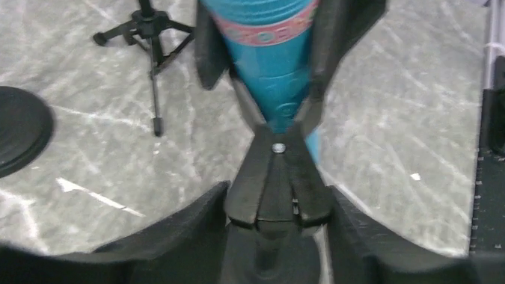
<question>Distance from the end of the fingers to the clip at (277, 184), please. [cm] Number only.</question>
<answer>3.2</answer>
